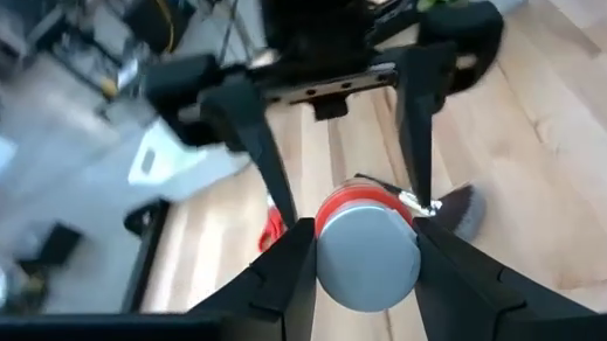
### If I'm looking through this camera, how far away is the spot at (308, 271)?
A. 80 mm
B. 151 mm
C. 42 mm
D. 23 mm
A. 80 mm

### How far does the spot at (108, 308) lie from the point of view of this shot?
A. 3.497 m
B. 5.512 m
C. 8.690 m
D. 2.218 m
D. 2.218 m

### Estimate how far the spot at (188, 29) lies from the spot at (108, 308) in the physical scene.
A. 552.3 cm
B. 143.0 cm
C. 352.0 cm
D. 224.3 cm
C. 352.0 cm

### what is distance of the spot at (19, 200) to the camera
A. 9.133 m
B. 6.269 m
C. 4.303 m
C. 4.303 m

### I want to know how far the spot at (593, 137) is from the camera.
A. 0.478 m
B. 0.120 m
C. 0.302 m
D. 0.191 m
C. 0.302 m

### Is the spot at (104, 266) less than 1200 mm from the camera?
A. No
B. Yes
A. No

